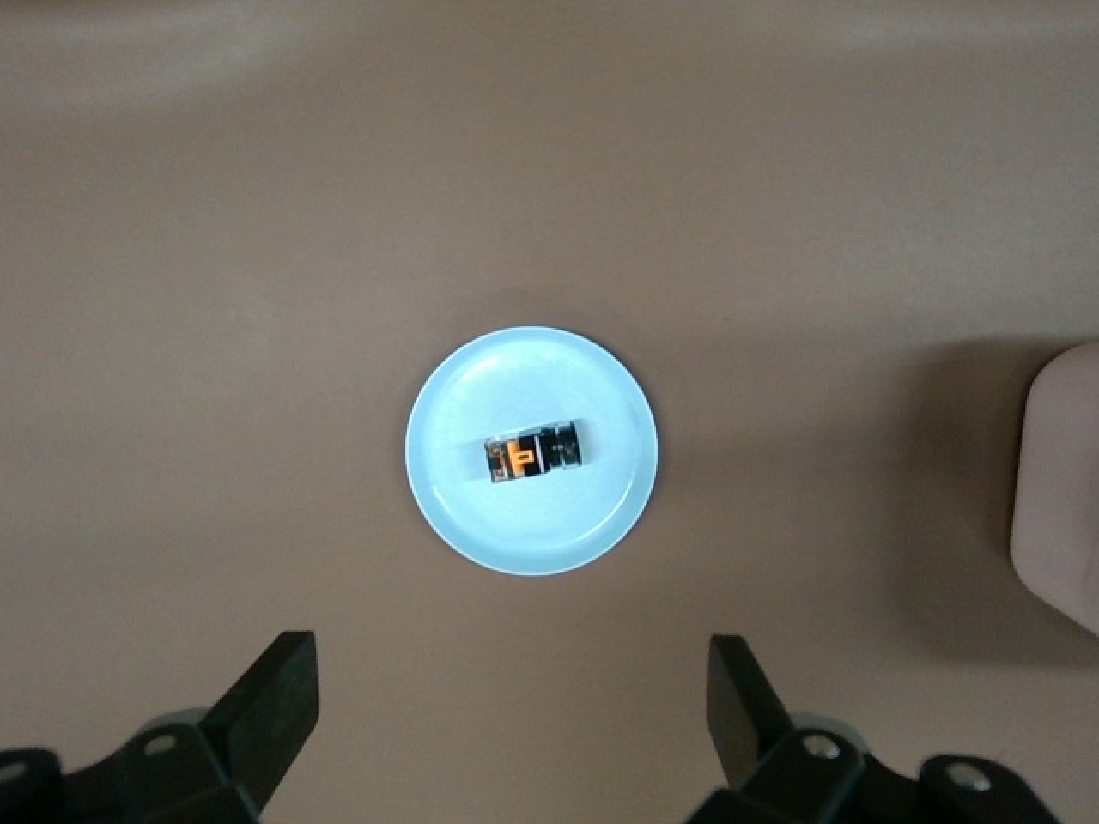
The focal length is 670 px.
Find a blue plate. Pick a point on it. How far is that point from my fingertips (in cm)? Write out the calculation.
Where the fingertips would meet: pixel (513, 670), depth ≈ 16.4 cm
Blue plate: pixel (521, 378), depth ≈ 49.3 cm
Ahead = object depth − fingertip depth = 49.3 − 16.4 = 32.9 cm
Right of the fingertips ≈ -1.5 cm
Down from the fingertips ≈ -9.2 cm
Distance = √(ahead² + right² + down²) = √(32.9² + (-1.5)² + (-9.2)²) = 34.2 cm
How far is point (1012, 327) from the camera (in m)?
0.491
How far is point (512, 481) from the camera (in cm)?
50.5
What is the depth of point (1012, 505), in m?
0.507
